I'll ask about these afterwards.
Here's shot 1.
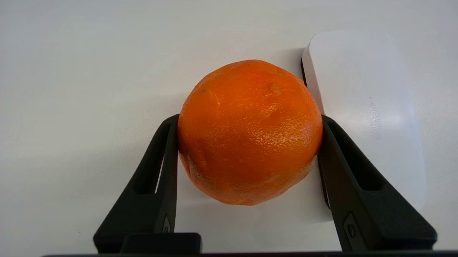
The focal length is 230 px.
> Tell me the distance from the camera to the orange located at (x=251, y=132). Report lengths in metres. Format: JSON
{"value_m": 0.089}
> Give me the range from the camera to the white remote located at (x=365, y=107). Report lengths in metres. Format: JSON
{"value_m": 0.147}
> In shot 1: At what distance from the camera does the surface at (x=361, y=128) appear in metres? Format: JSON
{"value_m": 0.146}
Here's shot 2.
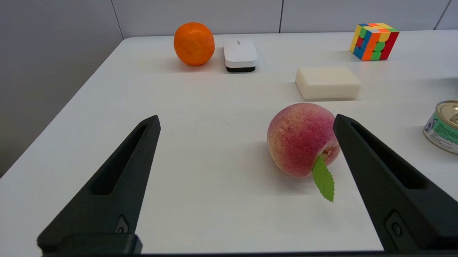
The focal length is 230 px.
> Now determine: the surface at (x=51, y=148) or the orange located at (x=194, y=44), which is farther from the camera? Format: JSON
{"value": "orange located at (x=194, y=44)"}
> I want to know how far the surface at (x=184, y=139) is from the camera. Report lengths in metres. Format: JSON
{"value_m": 0.294}
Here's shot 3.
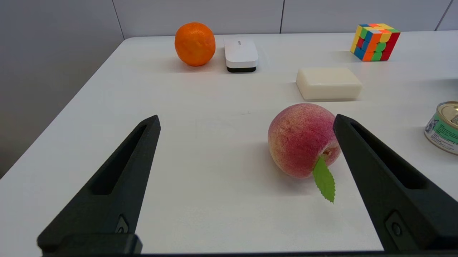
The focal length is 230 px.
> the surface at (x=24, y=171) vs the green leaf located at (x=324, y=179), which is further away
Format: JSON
{"value": "surface at (x=24, y=171)"}
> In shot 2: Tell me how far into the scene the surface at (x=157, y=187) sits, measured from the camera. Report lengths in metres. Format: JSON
{"value_m": 0.239}
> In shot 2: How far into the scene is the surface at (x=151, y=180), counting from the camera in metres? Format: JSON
{"value_m": 0.246}
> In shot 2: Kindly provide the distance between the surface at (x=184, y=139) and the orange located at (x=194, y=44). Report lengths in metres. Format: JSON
{"value_m": 0.200}
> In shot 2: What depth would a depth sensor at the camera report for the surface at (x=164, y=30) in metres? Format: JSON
{"value_m": 0.582}
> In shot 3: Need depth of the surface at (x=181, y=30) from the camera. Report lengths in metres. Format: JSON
{"value_m": 0.414}
